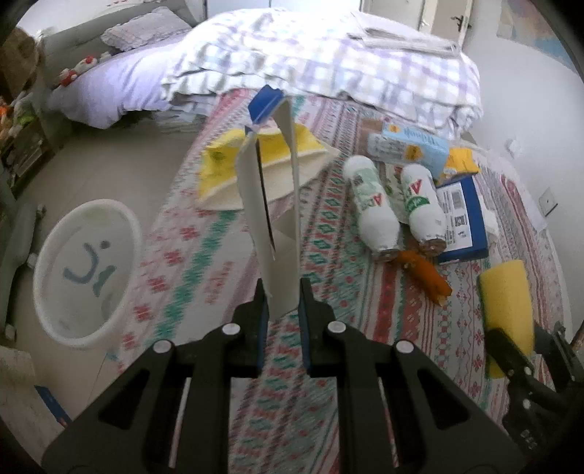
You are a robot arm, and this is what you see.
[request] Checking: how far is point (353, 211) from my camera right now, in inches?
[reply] About 8.7 inches
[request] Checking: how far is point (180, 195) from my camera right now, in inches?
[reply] About 8.6 inches
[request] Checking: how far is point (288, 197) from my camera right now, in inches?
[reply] About 8.9 inches
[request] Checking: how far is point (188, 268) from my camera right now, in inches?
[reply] About 6.8 inches
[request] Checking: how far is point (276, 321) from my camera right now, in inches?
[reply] About 6.1 inches
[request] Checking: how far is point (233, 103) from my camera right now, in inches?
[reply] About 13.6 inches
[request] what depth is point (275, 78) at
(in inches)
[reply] About 12.8 inches
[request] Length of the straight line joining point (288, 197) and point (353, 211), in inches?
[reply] About 2.7 inches
